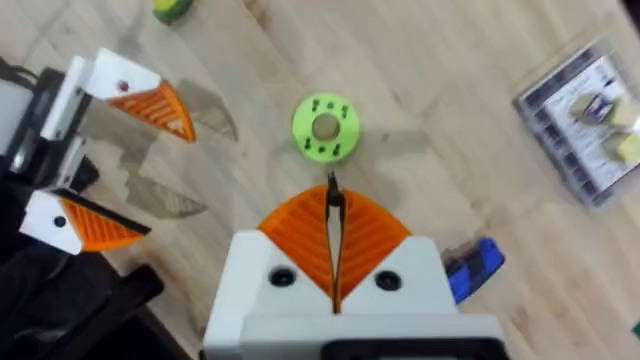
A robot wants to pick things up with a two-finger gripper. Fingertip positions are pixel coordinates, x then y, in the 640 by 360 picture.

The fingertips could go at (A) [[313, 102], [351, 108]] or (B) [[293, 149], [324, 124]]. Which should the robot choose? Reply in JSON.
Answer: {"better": "B", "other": "too_narrow"}

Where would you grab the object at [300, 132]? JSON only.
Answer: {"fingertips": [[305, 162], [325, 128]]}

